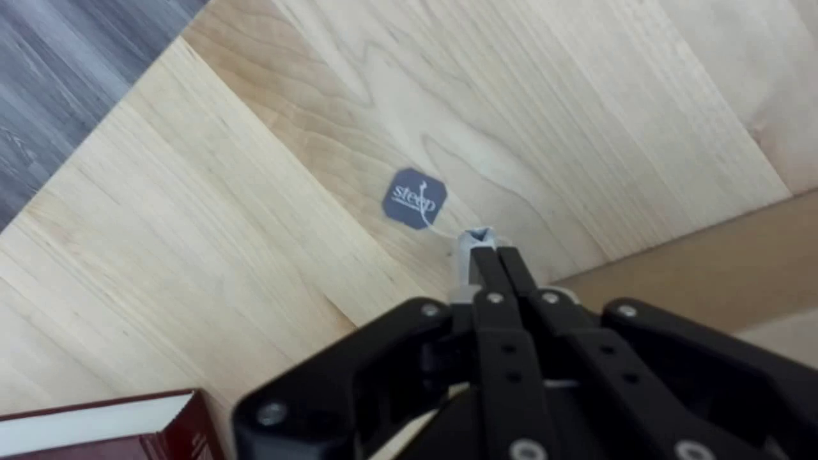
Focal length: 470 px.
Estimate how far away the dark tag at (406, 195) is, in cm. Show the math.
Actual span ≈ 2.8 cm
Endpoints: (389, 187), (439, 210)
Span in the image = √((439 - 389)² + (210 - 187)²) = 55 px
Distance from the camera = focal length × actual span / span in the image = 470 × 2.8 / 55 = 23.9 cm
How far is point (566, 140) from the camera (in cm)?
22.4
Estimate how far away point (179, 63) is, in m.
0.22
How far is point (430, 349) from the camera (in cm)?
11.7
